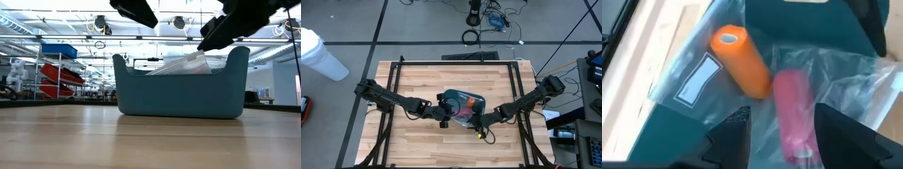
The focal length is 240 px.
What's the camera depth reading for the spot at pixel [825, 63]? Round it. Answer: around 12 in
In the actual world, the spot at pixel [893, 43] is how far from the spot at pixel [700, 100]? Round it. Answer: around 10 in
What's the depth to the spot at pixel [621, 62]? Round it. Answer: around 19 in
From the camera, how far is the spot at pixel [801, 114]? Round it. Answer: around 10 in
